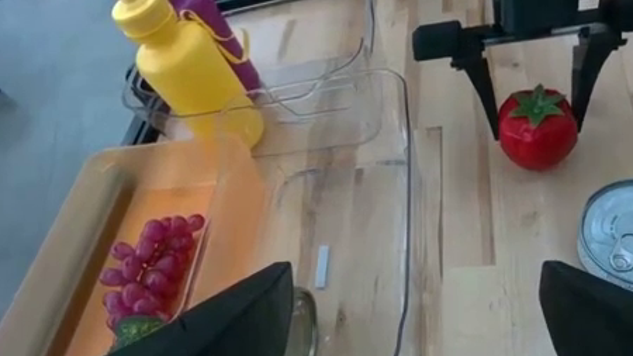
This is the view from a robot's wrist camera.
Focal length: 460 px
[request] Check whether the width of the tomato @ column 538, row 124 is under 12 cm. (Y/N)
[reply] Y
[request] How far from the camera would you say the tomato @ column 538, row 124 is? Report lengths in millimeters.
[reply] The depth is 357 mm.
